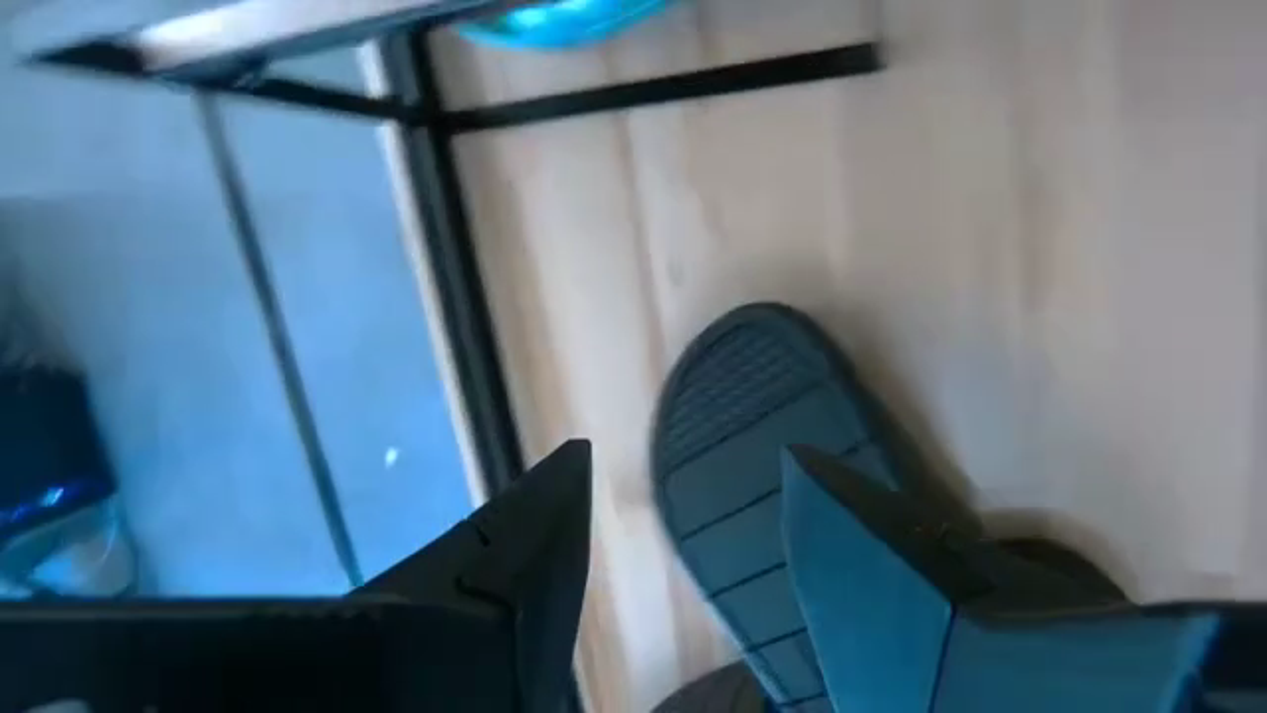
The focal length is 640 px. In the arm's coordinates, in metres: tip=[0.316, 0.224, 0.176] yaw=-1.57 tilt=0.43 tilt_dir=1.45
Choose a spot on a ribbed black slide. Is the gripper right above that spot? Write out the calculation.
Ribbed black slide: pixel (743, 428)
Where the gripper would land: (848, 287)
Offset right in the picture ≈ -0.029 m
Offset up in the picture ≈ -0.052 m
Picture right, in the arm's axes = (cos(yaw), sin(yaw)) = (cos(-1.57), sin(-1.57)) = (0.001, -1.000)
Picture up, in the arm's axes = (-sin(yaw), cos(yaw)) = (1.000, 0.001)
Move = offset right * picture right + offset up * picture up = -0.029 * (0.001, -1.000) + (-0.052) * (1.000, 0.001) = (-0.052, 0.029) m
Target = tip + move = (0.316, 0.224) + (-0.052, 0.029) = (0.264, 0.253) m
Distance to move = sqrt((-0.052)^2 + 0.029^2) = 0.060 m
Lined up (within 0.02 m)? 0.060 >= 0.02, so no
